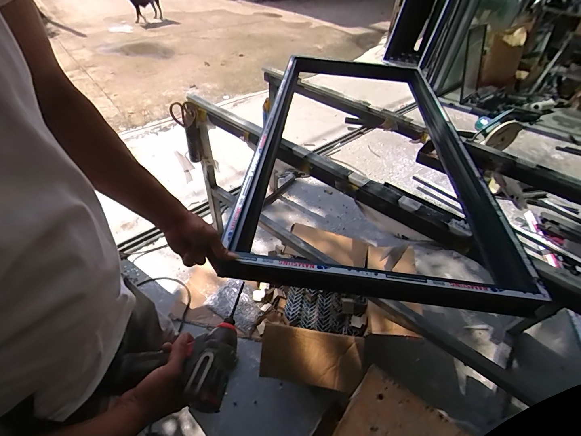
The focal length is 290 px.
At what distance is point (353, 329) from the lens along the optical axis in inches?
40.48

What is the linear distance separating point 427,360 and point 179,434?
0.924 meters

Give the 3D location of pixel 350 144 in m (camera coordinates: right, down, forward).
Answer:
(0.474, -0.580, 2.273)

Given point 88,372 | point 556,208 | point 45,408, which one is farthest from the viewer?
point 556,208

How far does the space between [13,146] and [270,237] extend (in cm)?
139.2

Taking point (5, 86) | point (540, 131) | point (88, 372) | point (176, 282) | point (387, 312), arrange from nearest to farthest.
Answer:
point (5, 86) → point (88, 372) → point (387, 312) → point (176, 282) → point (540, 131)

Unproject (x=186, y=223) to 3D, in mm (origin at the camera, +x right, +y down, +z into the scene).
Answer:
(-174, 9, 479)

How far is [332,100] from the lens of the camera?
1174 mm

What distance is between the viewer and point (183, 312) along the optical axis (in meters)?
1.233

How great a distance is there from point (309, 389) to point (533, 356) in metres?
0.887

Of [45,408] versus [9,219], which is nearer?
[9,219]

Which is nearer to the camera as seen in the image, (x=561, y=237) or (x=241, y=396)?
(x=241, y=396)

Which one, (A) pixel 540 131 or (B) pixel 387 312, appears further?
(A) pixel 540 131

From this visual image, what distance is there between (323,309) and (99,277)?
0.938 meters

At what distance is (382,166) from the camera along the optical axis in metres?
2.032

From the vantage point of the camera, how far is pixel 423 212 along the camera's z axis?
663 millimetres

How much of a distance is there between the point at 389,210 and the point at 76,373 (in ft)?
2.182

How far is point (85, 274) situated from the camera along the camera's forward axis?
0.262 metres

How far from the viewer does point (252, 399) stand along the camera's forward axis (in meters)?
1.026

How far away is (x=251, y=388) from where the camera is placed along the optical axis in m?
1.048

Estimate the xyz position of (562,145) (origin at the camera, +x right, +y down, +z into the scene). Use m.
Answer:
(1.793, -0.478, 1.895)

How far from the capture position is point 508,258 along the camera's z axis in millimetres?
542

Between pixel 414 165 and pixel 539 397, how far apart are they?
1.599 m
